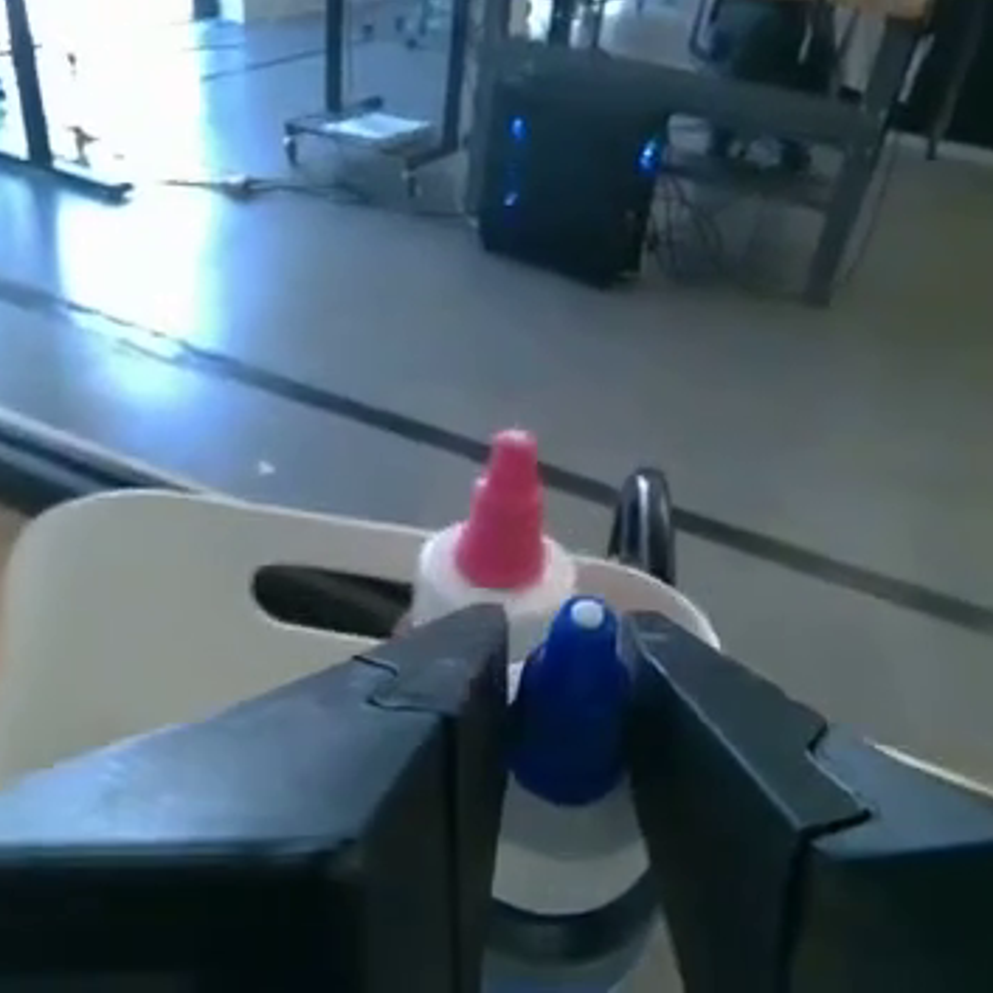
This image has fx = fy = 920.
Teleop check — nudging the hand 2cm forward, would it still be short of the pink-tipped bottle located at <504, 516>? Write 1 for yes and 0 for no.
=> 1
